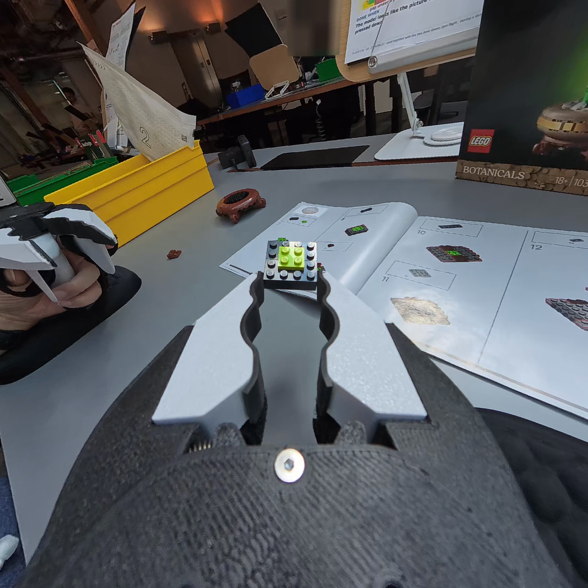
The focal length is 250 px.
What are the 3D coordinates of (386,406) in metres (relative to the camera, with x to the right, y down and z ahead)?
(0.024, 0.030, 0.065)

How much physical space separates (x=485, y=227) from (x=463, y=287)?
9.5cm

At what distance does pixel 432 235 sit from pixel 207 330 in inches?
10.27

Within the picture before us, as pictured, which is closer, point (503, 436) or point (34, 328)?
point (503, 436)

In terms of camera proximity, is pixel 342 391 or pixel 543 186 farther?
pixel 543 186

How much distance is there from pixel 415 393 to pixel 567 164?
33.3cm

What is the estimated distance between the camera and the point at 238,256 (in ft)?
1.109

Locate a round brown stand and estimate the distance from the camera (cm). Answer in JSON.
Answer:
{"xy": [240, 203], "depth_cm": 40.9}

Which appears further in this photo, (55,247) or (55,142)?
(55,142)

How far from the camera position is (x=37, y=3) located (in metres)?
4.096

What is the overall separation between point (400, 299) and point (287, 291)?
0.108 metres

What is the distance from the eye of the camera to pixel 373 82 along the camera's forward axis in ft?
5.428

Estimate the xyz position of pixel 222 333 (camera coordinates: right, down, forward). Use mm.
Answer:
(-26, 14, 89)

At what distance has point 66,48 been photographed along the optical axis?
485.3 centimetres

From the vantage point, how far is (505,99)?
0.252 meters

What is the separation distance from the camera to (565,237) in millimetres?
216

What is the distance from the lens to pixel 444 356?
6.66 inches

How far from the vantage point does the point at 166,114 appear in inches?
19.02
